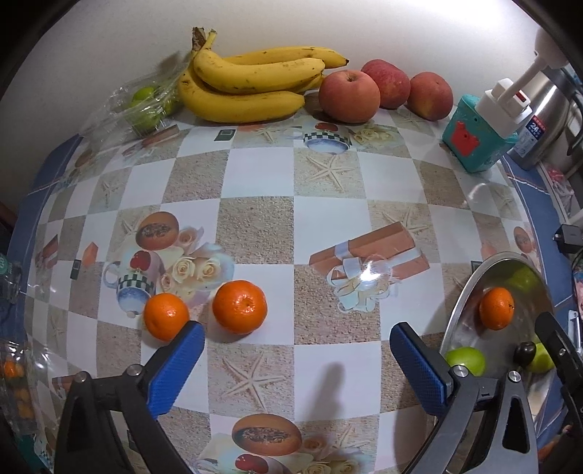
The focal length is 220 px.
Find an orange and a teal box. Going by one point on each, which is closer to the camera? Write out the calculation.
Orange: pixel (239, 305), depth ~ 13.5 cm
Teal box: pixel (468, 135), depth ~ 18.3 cm
Comparison: 13.5 < 18.3
Closer to the camera: orange
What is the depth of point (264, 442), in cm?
12.7
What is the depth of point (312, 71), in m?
0.19
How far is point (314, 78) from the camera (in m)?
0.20
